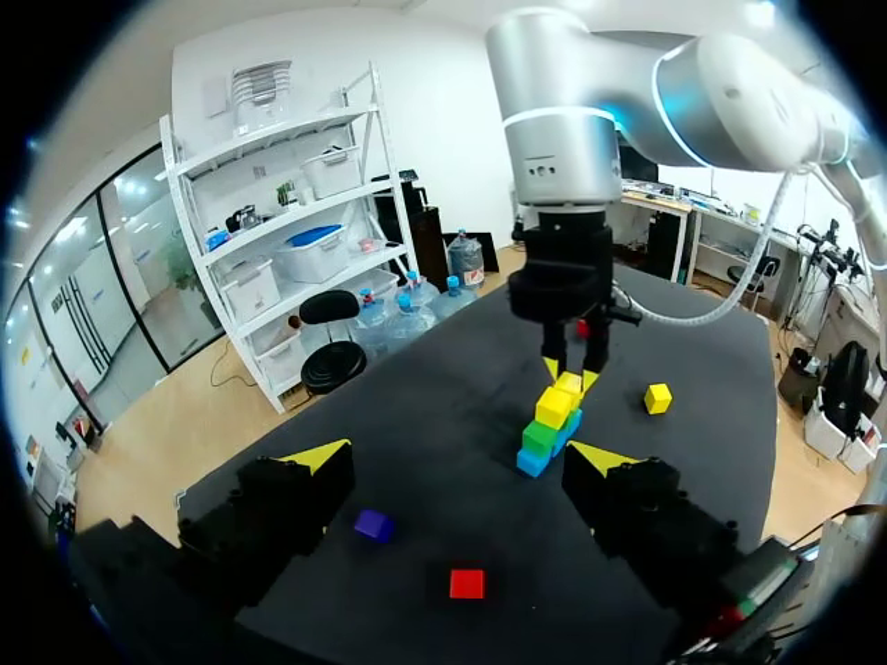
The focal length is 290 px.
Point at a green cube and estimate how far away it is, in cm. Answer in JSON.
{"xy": [541, 437], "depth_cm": 29.1}
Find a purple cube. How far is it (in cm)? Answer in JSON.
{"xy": [374, 525], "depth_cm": 25.5}
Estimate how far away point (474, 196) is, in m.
2.377
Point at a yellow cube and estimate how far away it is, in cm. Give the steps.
Position in the image: (552, 408)
Opposite edges: (544, 425), (561, 391)
Size in the image = √((561 − 544)² + (425 − 391)²) = 38 px
Physical size ≈ 4.0 cm
Depth = focal length × physical size / size in the image = 290 × 4.0 / 38 = 30.5 cm
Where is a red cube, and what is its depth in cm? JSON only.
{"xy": [466, 582], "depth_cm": 20.0}
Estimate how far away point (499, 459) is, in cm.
34.0
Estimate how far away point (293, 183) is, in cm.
115.9
